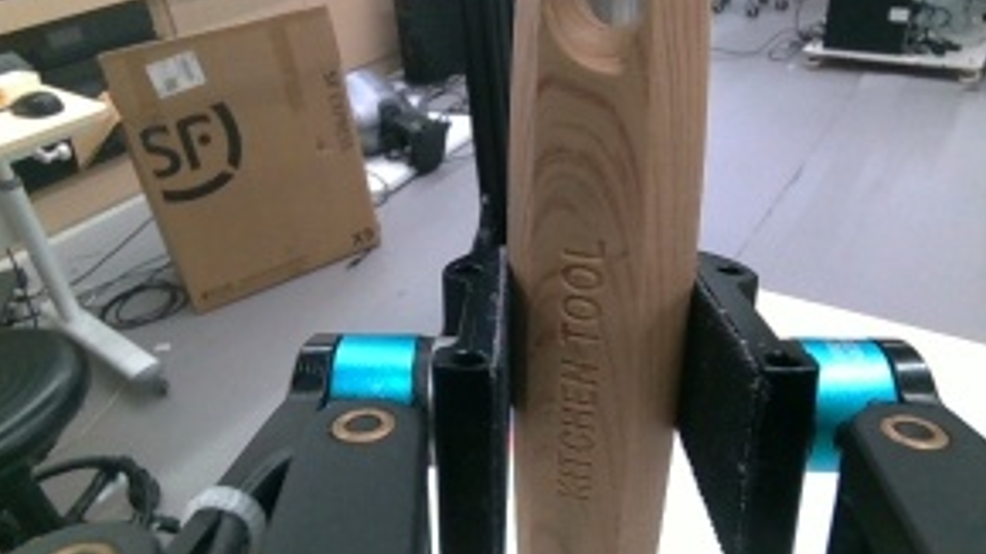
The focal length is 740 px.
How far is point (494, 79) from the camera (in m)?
1.371
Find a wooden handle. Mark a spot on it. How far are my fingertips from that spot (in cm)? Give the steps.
Where the fingertips would meet: pixel (583, 324), depth ≈ 11.4 cm
Wooden handle: pixel (606, 96), depth ≈ 8.3 cm
Forward = object depth - fingertip depth = 8.3 - 11.4 = -3.1 cm
Right of the fingertips ≈ 0.0 cm
Down from the fingertips ≈ -2.8 cm
Total distance = √(forward² + right² + down²) = √((-3.1)² + 0.0² + (-2.8)²) = 4.2 cm
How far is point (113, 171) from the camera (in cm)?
241.2
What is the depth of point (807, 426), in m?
0.076
